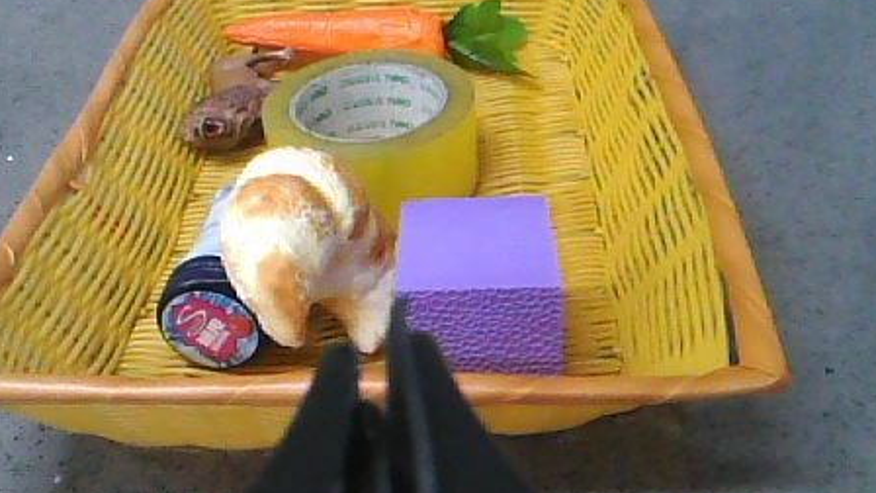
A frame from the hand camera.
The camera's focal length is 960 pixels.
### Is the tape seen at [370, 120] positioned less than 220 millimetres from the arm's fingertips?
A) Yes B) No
B

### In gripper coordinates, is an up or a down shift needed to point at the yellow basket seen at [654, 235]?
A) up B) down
B

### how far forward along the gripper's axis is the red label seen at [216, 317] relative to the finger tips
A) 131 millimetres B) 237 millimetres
B

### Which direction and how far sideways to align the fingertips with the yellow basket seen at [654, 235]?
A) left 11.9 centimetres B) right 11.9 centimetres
B

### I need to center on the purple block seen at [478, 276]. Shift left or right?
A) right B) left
A

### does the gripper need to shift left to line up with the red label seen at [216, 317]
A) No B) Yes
B

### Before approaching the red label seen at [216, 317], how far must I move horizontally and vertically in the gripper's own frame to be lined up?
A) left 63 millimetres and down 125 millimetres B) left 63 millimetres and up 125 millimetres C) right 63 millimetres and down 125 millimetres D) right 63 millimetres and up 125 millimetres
A

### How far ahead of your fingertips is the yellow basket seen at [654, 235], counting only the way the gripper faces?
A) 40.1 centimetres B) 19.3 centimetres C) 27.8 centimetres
C

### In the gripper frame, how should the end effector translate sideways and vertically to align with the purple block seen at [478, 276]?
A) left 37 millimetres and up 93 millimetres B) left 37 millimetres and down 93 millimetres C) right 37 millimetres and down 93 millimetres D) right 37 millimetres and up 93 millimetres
C

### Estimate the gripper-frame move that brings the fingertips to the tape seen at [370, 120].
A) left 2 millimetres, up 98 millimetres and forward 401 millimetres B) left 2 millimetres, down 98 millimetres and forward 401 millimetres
B

